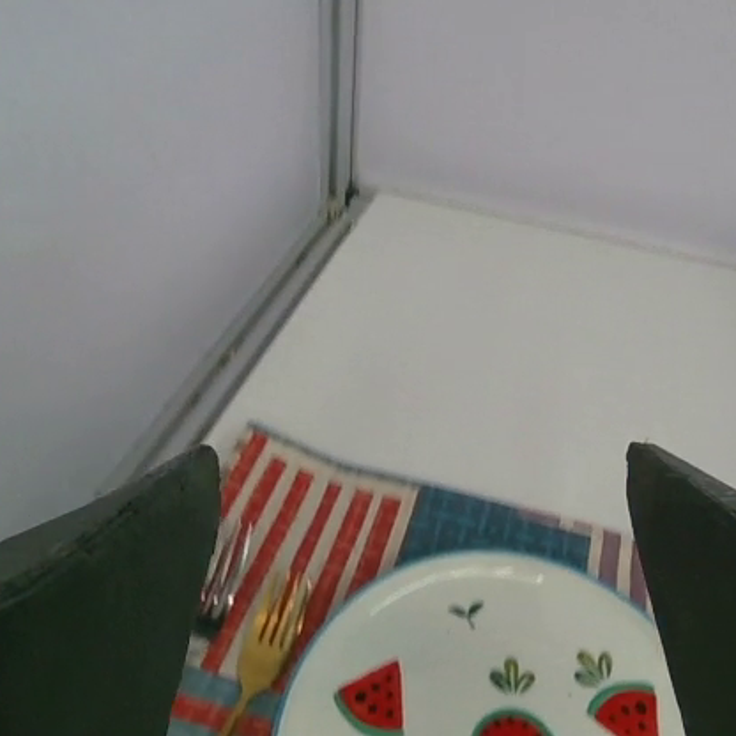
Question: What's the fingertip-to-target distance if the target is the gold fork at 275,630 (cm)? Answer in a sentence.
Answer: Right now, the gold fork at 275,630 is 23.9 cm from the gripper tips.

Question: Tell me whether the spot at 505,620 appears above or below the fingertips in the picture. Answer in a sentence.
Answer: In the picture, the spot at 505,620 is below the fingertips.

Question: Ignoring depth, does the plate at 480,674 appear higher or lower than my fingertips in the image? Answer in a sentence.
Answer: The plate at 480,674 is lower in the image.

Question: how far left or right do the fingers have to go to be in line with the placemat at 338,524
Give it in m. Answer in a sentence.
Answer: With respect to the gripper tips, the lateral displacement of the placemat at 338,524 is 0.051 m left.

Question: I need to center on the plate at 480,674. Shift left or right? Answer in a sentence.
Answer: The lateral correction needed for the plate at 480,674 is to the right.

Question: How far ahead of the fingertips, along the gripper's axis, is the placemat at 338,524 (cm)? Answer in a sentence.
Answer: The approach depth from the fingertips to the placemat at 338,524 is about 11.0 cm.

